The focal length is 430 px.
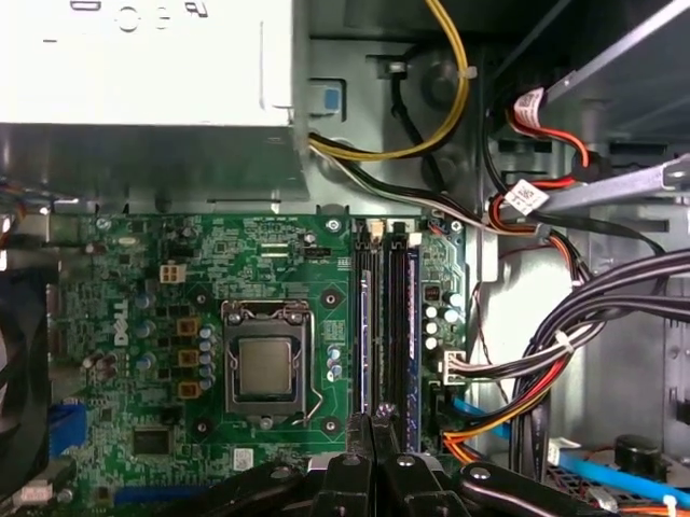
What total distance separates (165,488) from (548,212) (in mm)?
254

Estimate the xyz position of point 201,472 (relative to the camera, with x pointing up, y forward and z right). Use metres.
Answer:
(-0.123, 0.250, -0.084)

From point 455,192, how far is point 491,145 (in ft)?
0.115

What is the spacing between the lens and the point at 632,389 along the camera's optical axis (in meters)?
0.281

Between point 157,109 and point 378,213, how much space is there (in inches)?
6.63

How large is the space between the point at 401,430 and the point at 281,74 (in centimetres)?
20.4

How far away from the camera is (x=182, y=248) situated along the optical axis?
0.248m

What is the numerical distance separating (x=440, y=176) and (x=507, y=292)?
0.086m

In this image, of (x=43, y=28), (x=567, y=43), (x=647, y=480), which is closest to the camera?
(x=43, y=28)

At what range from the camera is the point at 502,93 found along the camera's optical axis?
0.701ft

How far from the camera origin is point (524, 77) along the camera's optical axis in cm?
19.5

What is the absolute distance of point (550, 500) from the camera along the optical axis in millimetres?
86

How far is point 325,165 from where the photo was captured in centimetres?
26.0

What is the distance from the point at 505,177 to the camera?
26.1 centimetres

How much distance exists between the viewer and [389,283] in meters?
0.247

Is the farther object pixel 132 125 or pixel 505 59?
pixel 505 59

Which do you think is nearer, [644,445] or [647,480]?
[647,480]

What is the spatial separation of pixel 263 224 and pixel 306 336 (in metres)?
0.070

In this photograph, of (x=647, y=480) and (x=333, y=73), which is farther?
(x=333, y=73)

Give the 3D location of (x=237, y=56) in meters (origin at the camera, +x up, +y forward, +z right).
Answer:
(0.053, 0.108, -0.027)

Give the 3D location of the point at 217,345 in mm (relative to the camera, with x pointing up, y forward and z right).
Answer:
(-47, 249, -74)

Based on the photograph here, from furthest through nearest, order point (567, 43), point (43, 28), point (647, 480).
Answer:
1. point (647, 480)
2. point (567, 43)
3. point (43, 28)

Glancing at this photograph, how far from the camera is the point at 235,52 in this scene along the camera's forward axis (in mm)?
108
